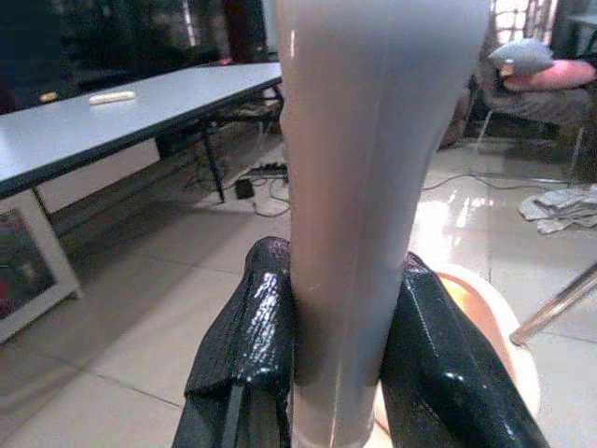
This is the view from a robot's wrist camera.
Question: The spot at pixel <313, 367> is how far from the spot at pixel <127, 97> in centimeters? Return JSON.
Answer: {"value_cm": 114.5}

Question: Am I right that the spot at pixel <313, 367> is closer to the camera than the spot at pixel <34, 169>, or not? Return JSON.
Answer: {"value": true}

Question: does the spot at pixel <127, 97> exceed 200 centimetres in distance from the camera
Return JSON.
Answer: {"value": false}

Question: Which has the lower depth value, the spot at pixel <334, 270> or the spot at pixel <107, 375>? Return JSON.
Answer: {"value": "spot at pixel <334, 270>"}

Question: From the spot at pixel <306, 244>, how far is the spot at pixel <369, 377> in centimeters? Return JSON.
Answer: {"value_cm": 3.7}

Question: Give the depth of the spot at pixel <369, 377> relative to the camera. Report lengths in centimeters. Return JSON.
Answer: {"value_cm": 8.0}

